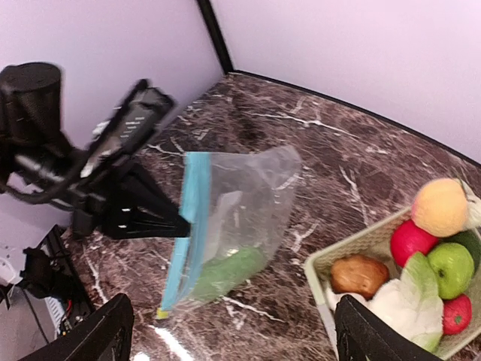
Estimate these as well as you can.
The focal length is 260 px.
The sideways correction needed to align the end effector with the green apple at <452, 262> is 27 cm to the right.
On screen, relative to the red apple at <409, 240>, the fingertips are lower.
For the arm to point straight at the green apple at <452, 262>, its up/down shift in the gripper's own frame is 10 cm down.
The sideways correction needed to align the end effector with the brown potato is 17 cm to the right.
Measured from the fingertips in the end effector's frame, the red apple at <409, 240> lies 24 cm to the right, 11 cm down and 17 cm forward.
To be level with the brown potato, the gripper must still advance 16 cm.
